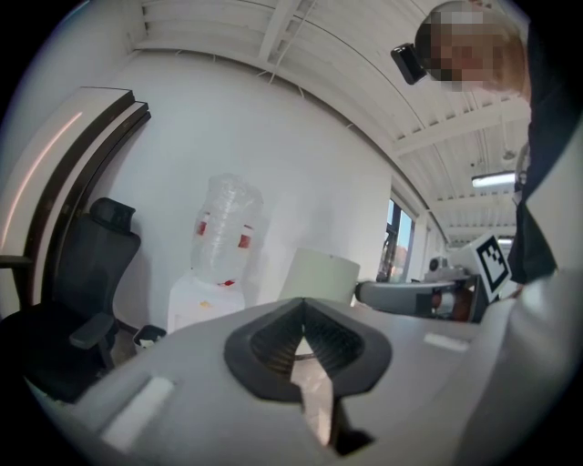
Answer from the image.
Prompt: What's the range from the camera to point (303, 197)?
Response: 109.4 cm.

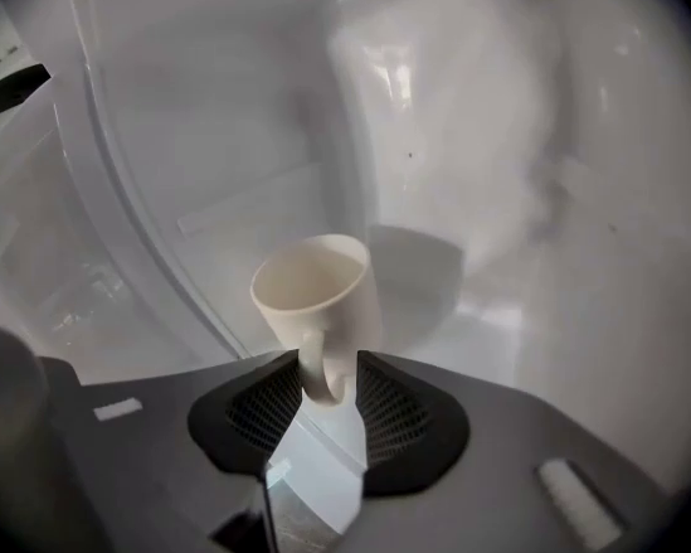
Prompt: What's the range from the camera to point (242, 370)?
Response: 7.0 cm.

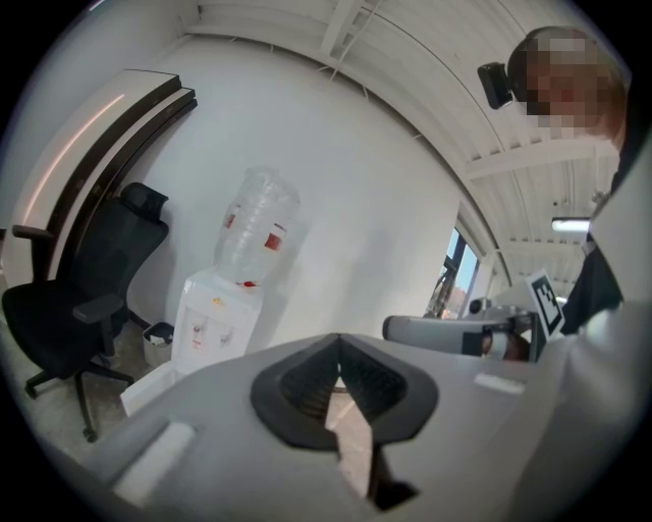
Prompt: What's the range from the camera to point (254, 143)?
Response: 80.9 cm.

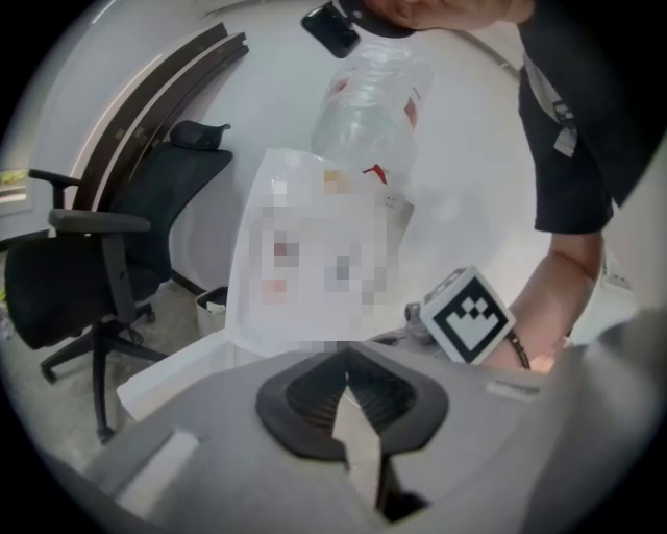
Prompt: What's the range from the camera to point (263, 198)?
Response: 24.7 cm.

